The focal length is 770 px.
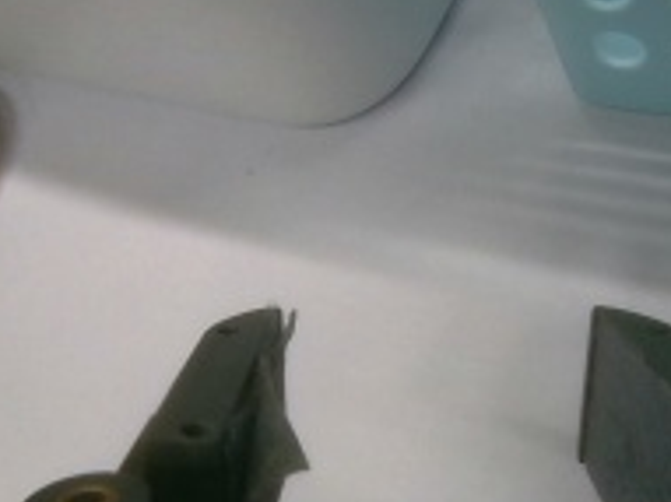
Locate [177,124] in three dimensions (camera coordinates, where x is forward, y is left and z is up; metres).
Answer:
(0.210, 0.042, 0.033)

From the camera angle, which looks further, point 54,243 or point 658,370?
point 54,243

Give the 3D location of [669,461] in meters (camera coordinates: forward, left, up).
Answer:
(0.073, -0.033, -0.021)

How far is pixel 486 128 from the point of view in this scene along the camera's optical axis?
6.49 inches

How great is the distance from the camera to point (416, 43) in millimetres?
175

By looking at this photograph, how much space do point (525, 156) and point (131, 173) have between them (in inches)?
4.23

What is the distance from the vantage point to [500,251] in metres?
0.15

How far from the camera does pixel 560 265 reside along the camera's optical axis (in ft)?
0.47

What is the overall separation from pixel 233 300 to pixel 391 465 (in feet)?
0.18

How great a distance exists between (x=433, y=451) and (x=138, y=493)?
3.17 inches

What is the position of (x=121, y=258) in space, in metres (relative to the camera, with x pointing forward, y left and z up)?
(0.199, 0.055, -0.002)

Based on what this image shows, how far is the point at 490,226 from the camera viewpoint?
15.4 cm

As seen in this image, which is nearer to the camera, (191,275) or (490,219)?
(490,219)

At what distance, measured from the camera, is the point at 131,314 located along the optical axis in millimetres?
189

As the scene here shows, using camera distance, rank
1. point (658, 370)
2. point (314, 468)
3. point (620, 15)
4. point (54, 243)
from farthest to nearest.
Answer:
1. point (54, 243)
2. point (314, 468)
3. point (620, 15)
4. point (658, 370)

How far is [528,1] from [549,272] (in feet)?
0.22

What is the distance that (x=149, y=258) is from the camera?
194 millimetres

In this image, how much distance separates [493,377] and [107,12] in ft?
0.35

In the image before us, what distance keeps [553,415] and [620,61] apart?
0.06m

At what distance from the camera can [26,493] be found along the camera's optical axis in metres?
0.18

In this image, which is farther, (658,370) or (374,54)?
(374,54)

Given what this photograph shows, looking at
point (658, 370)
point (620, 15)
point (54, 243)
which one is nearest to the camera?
point (658, 370)

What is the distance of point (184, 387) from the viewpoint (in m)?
0.08
